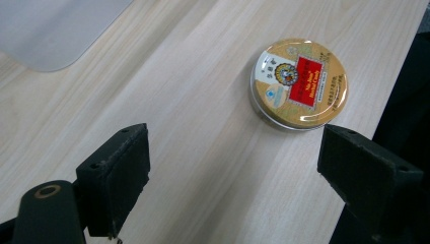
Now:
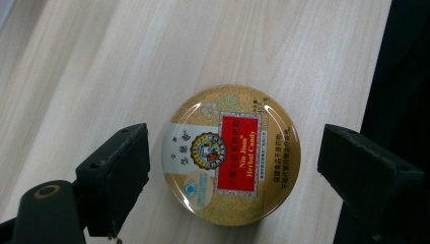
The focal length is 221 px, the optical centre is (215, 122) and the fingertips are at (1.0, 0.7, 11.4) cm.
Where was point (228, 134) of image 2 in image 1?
[301, 68]
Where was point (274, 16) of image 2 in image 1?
[335, 17]
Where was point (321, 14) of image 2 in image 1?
[368, 24]
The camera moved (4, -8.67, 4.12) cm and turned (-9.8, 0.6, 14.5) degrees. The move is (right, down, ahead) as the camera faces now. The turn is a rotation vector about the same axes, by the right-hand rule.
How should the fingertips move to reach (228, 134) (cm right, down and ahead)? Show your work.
Match in image 1: (301, 68)
Lens distortion: small
Corrected for the turn = (301, 68) rotated by (9.8, -0.6, -14.5) degrees = (282, 5)
Parallax in y = 5 − 134 = -129 px
Pixels from centre = 5 − 122 = -117 px
Depth = (focal length × move down − pixels from centre × move ahead) ÷ parallax = (221 × (-8.67) − (-117) × 4.12) ÷ (-129) = (-1916.07 − (-482.04)) ÷ (-129) = -1434.03 ÷ (-129) = 11.1 cm
Right of the camera = (x − centre x) × depth ÷ focal length = (228 − 215) × 11.1 ÷ 221 = 0.7 cm
Down from the camera = (y − centre y) × depth ÷ focal length = (134 − 122) × 11.1 ÷ 221 = 0.6 cm
From the fingertips = (right, down, depth) − fingertips = (0.7, 0.6, 11.1) − (1.0, 0.7, 11.4) = (-0.3, -0.1, -0.3) cm
Would closing now pinch that exact spot? yes
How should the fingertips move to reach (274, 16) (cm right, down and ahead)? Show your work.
Match in image 1: (335, 17)
Lens distortion: small
Corrected for the turn = (335, 17) rotated by (9.8, -0.6, -14.5) degrees = (307, -64)
Parallax in y = -64 − 16 = -80 px
Pixels from centre = -64 − 122 = -186 px
Depth = (focal length × move down − pixels from centre × move ahead) ÷ parallax = (221 × (-8.67) − (-186) × 4.12) ÷ (-80) = (-1916.07 − (-766.32)) ÷ (-80) = -1149.75 ÷ (-80) = 14.4 cm
Right of the camera = (x − centre x) × depth ÷ focal length = (274 − 215) × 14.4 ÷ 221 = 3.8 cm
Down from the camera = (y − centre y) × depth ÷ focal length = (16 − 122) × 14.4 ÷ 221 = -6.9 cm
From the fingertips = (right, down, depth) − fingertips = (3.8, -6.9, 14.4) − (1.0, 0.7, 11.4) = (2.8, -7.6, 3.0) cm
Would closing now pinch that exact spot? no
